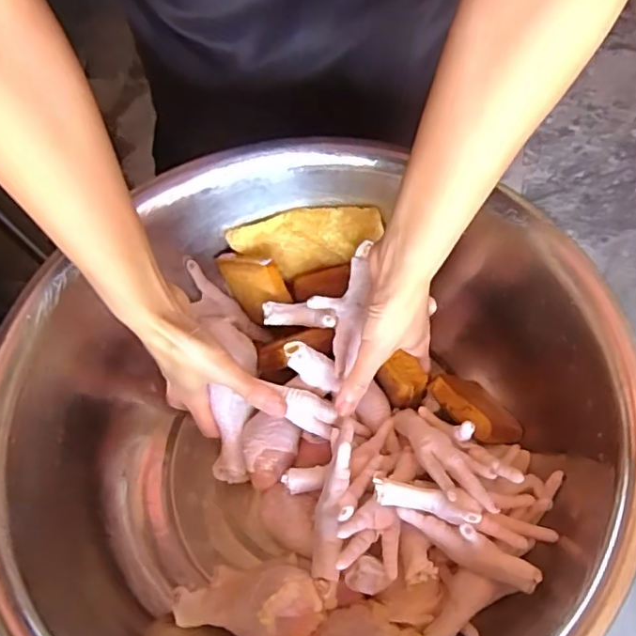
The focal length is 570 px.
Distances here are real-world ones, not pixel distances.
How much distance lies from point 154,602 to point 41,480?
0.126m

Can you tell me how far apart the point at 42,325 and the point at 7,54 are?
19.3 cm

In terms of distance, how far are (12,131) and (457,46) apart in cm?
23.9

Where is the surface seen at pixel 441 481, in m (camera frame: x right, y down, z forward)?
(0.089, 0.119, 0.388)

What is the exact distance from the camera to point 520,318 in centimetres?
47.1

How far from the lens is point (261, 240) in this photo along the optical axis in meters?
0.517

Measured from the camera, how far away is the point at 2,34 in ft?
1.029

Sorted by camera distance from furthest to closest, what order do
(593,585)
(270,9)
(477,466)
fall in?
(270,9), (477,466), (593,585)

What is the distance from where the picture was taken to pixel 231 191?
493 mm

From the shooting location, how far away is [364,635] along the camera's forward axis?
0.373 meters

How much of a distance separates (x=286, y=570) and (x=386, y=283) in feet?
0.700

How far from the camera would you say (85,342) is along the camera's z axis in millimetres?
485

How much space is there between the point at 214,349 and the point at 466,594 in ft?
0.833

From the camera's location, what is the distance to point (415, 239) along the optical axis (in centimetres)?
38.9

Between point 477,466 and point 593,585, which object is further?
point 477,466

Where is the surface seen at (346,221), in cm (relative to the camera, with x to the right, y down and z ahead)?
(2.7, -7.5, 50.8)

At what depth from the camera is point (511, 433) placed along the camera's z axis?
0.472 metres

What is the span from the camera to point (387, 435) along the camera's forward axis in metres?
0.458

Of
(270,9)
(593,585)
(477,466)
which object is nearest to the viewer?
(593,585)

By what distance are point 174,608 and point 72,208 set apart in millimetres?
290

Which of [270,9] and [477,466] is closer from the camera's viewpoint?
[477,466]

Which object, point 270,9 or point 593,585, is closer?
point 593,585

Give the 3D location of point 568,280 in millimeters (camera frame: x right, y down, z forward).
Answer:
(180, -22, 407)
